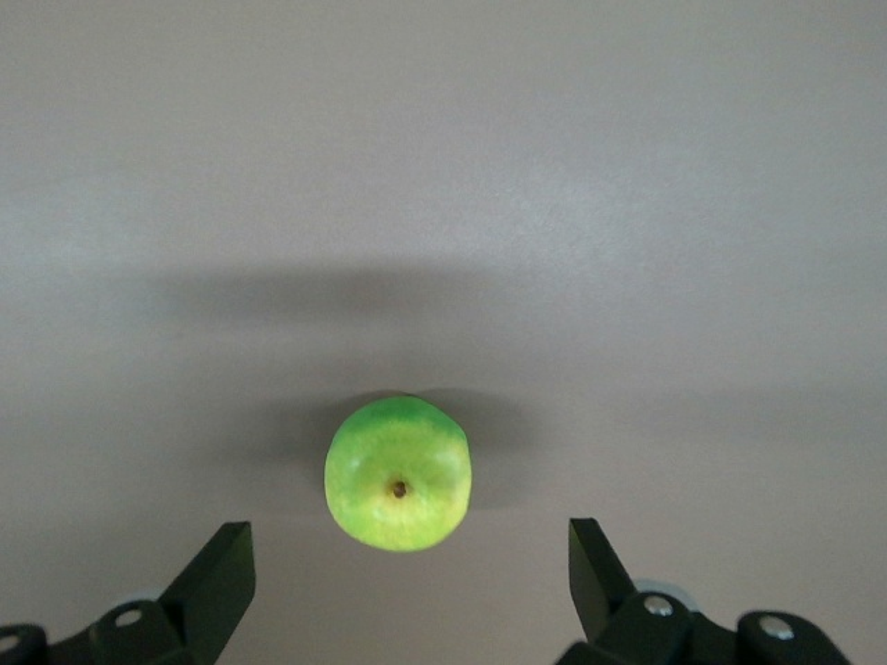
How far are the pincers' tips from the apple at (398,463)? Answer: approx. 0.104 m
